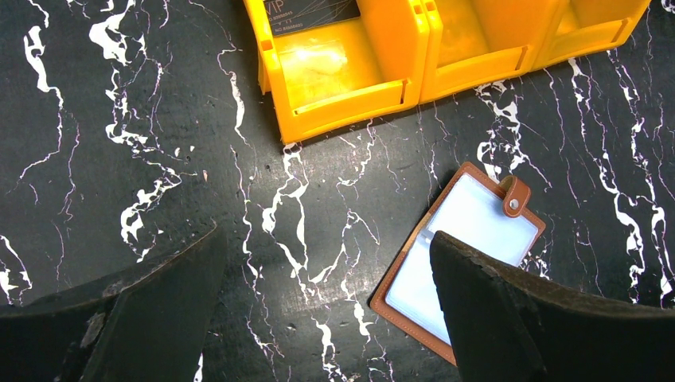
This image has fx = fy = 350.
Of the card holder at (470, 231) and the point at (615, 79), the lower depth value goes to the card holder at (470, 231).
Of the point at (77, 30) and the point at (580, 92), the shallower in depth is the point at (77, 30).
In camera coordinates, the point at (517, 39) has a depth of thirty-one centimetres.
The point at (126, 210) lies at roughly twenty-seven centimetres from the camera.
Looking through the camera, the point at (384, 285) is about thirty centimetres away.
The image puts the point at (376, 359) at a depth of thirty centimetres.
